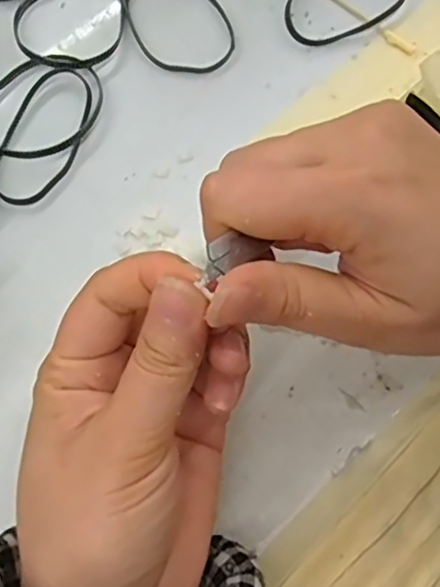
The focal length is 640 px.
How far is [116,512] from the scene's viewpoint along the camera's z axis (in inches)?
7.11

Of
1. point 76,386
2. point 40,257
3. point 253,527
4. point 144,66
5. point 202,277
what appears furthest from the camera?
point 144,66

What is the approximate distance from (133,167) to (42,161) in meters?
0.04

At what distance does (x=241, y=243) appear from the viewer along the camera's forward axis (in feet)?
0.62

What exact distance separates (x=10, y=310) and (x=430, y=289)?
7.15 inches

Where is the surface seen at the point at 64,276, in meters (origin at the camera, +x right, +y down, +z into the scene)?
(-0.071, -0.008, 0.289)

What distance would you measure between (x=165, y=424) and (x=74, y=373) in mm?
38

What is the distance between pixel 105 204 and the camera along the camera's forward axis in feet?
0.97

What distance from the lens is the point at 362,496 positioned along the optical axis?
261 mm

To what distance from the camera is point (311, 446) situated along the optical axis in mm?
270

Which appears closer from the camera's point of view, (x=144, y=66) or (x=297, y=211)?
(x=297, y=211)

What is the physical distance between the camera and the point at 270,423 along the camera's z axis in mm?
272

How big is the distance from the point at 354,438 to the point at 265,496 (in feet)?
0.14

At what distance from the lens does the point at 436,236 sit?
18.3 cm

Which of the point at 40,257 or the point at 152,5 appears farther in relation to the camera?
the point at 152,5

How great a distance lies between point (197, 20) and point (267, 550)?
255mm

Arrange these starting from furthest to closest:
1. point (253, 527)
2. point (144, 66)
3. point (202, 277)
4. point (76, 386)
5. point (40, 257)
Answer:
point (144, 66)
point (40, 257)
point (253, 527)
point (76, 386)
point (202, 277)

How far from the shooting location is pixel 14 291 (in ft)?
0.93

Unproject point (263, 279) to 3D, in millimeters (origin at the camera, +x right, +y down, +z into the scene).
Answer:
(12, -4, 181)

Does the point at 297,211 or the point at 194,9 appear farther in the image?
the point at 194,9

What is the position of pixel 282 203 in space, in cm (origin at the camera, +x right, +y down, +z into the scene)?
(1.8, -2.6, 18.2)

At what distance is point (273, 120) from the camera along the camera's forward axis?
31.0 cm

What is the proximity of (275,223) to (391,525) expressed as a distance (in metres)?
0.14
